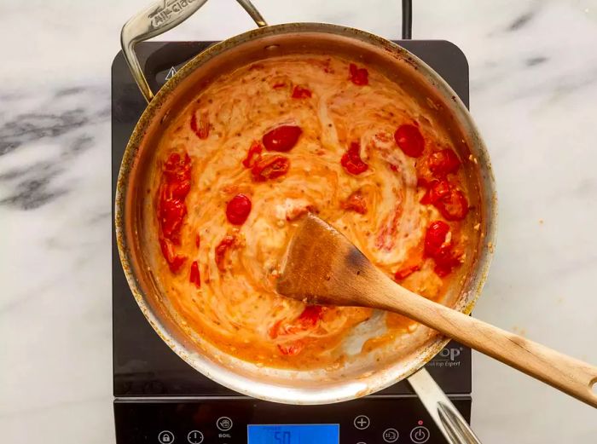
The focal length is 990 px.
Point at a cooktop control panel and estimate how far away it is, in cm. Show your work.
Location: (278, 422)
Endpoints: (117, 422), (467, 419)
Span in pixels = sqrt((467 - 117)**2 + (422 - 419)**2) = 350 px
Actual span ~ 27.3 cm
Depth = focal length * actual span / span in pixels = 990 * 27.3 / 350 = 77.2 cm
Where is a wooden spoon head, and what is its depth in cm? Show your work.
Location: (325, 267)
Endpoints: (289, 244), (374, 304)
Span in pixels = sqrt((374 - 289)**2 + (304 - 244)**2) = 104 px
Actual span ~ 7.8 cm
Depth = focal length * actual span / span in pixels = 990 * 7.8 / 104 = 74.2 cm
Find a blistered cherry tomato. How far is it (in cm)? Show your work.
Location: (281, 138)
Endpoints: (263, 144), (302, 131)
Span in pixels = sqrt((302 - 263)**2 + (144 - 131)**2) = 41 px
Actual span ~ 3.1 cm
Depth = focal length * actual span / span in pixels = 990 * 3.1 / 41 = 74.9 cm
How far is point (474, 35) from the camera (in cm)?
81.1
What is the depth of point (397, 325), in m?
0.772
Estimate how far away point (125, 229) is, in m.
0.712
